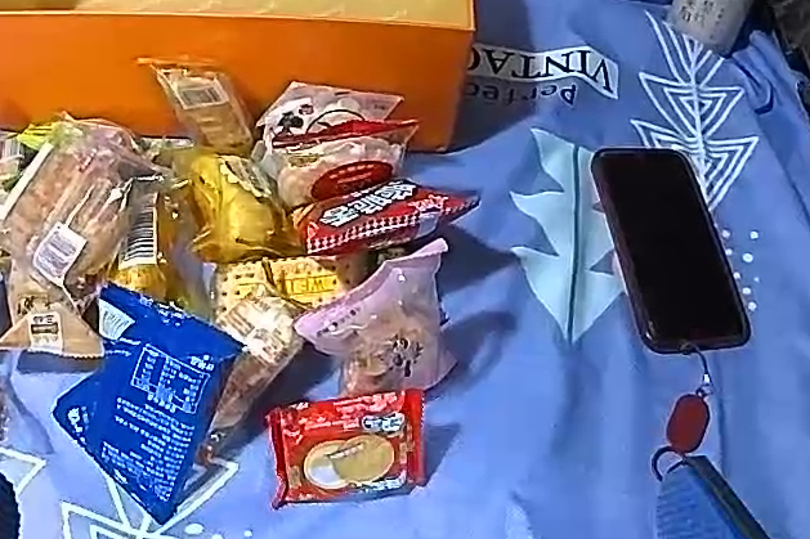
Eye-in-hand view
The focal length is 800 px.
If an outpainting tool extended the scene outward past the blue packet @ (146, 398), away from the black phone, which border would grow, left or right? Left.
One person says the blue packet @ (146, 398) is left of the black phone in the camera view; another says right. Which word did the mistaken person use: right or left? Right.
